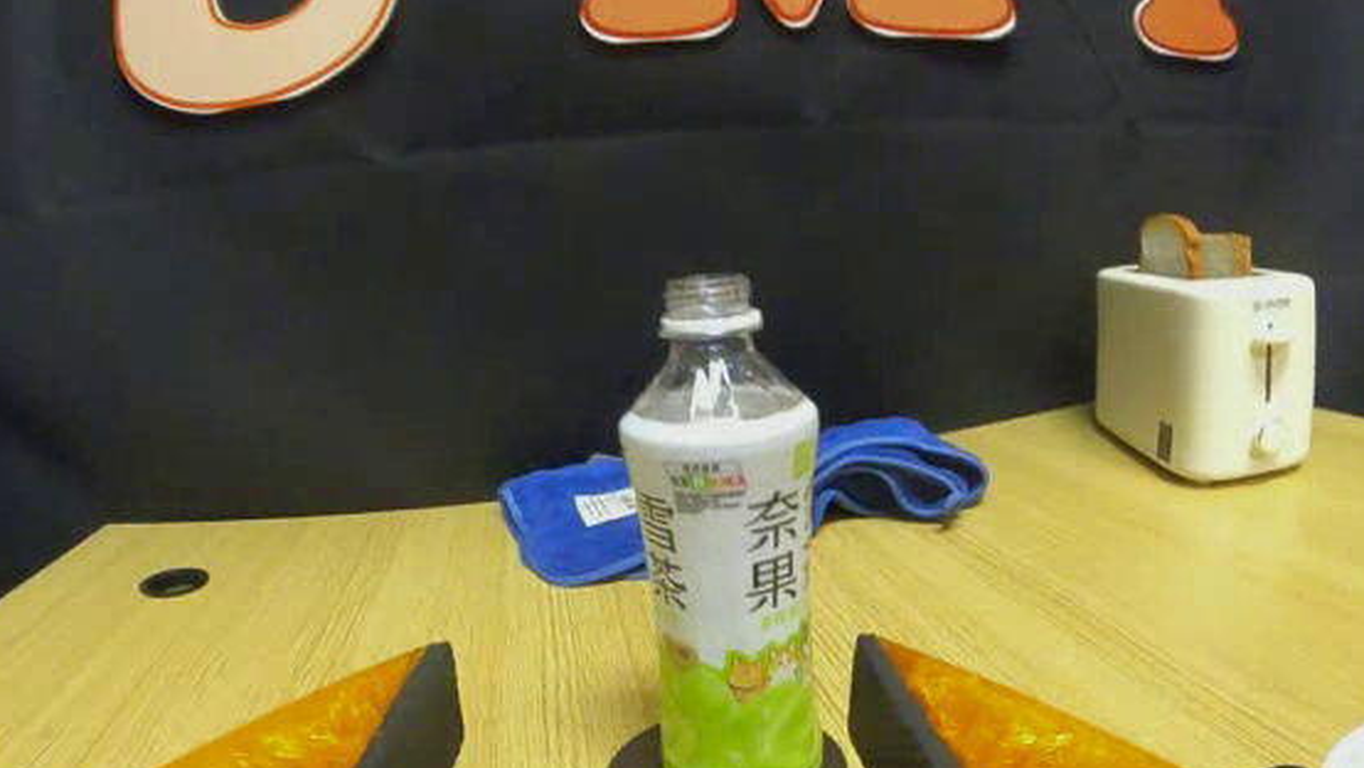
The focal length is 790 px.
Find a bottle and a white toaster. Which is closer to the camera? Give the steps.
Bottle: at (725, 424), depth ≈ 20.1 cm
White toaster: at (1205, 368), depth ≈ 43.8 cm
Comparison: 20.1 < 43.8
Closer to the camera: bottle
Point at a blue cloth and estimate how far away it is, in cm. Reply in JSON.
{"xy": [899, 473], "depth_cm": 48.4}
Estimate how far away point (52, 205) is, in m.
0.501
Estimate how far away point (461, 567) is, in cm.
47.7
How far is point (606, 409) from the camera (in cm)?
59.5
